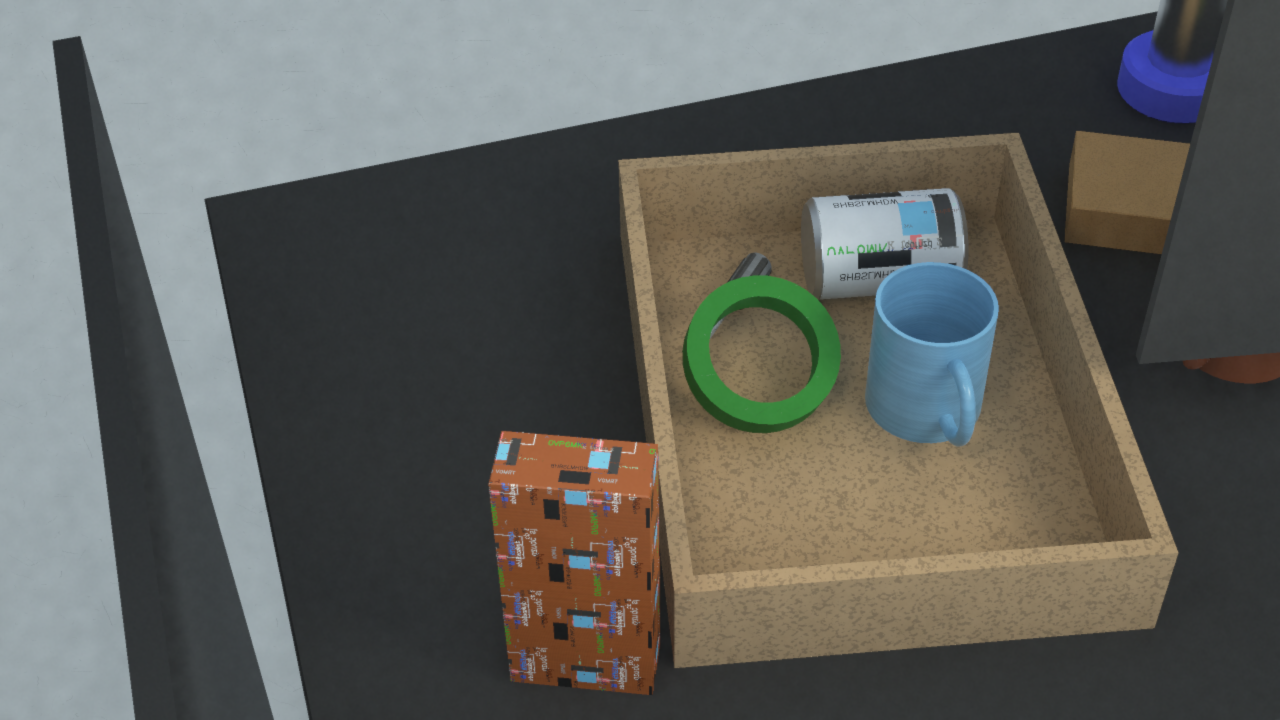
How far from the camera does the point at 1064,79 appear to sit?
1.518m

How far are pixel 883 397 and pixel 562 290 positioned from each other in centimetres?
26.6

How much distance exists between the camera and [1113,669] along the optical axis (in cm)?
110.3

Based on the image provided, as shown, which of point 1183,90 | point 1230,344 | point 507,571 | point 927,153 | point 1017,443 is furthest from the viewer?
point 1183,90

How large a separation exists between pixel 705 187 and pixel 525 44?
1825 mm

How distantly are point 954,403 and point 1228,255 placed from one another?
0.209 meters

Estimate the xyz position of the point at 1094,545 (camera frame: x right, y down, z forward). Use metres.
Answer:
(0.270, 0.110, 1.075)

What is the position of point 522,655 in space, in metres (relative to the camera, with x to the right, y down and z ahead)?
(-0.070, 0.177, 1.080)

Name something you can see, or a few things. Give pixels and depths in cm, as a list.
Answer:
- can (878, 238): 128.0 cm

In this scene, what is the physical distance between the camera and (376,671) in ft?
3.638

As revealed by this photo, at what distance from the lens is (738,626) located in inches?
42.64

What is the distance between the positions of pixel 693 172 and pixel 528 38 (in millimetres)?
1846

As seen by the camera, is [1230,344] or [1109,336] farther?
[1109,336]

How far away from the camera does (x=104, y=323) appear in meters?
1.098

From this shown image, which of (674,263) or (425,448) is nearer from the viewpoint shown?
(425,448)

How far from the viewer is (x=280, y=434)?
1248 millimetres

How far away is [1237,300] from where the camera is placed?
43.77 inches

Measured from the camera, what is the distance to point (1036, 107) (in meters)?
1.492
